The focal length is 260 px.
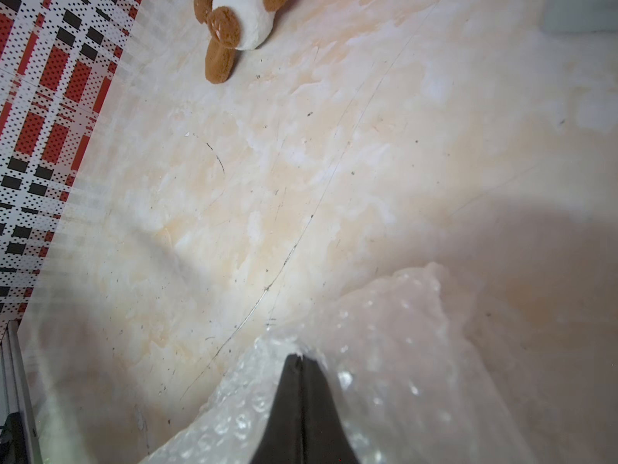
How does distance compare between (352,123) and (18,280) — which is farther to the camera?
(18,280)

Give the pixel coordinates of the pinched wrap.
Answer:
[387, 342]

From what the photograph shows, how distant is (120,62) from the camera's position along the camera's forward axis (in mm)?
452

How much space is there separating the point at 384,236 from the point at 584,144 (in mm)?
82

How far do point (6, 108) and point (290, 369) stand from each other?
642mm

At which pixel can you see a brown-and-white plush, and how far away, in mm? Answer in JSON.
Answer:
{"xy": [236, 28], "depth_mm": 203}

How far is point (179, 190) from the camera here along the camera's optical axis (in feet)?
0.838

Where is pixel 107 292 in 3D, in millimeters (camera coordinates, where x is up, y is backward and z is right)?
(-66, -291, -234)

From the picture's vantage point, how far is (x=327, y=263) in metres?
0.152

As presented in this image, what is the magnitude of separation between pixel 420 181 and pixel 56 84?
0.646 m

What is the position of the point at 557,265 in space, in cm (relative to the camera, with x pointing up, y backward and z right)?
(-1.2, -10.1, 9.3)

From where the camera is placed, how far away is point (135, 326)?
24.6 cm

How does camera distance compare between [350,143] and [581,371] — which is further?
[350,143]

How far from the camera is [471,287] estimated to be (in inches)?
4.49

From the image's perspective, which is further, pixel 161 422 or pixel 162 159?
pixel 162 159

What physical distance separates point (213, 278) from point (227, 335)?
0.043 metres

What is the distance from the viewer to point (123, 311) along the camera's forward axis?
0.264m

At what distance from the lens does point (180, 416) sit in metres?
0.188

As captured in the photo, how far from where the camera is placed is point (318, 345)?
0.105 metres
